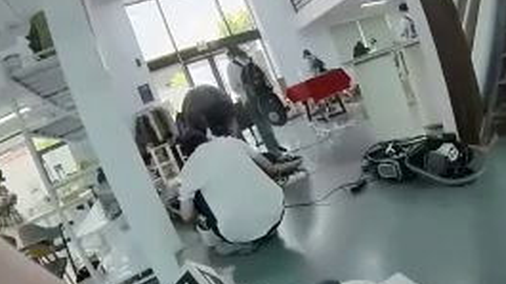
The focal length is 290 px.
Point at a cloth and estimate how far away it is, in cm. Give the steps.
Pixel: (243, 197)
Opposite edges: (195, 152), (272, 228)
Span in the image = √((272 - 195)² + (228 - 152)²) = 108 px
Physical span ≈ 54.5 cm
Distance from the camera = focal length · physical span / span in the image = 290 · 54.5 / 108 = 146.3 cm
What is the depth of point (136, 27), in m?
6.576
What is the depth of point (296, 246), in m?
1.389
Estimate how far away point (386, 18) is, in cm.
815.8
